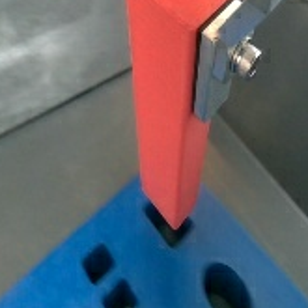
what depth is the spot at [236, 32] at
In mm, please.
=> Around 105 mm.
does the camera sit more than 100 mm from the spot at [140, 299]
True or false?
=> True
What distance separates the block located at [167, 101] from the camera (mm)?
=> The depth is 144 mm.
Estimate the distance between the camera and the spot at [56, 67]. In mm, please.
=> The spot at [56, 67] sits about 425 mm away.
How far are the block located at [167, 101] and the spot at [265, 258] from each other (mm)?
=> The distance is about 163 mm.
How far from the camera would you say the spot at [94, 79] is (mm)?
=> Estimated at 444 mm.
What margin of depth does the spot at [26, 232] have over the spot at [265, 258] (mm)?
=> That's about 80 mm.
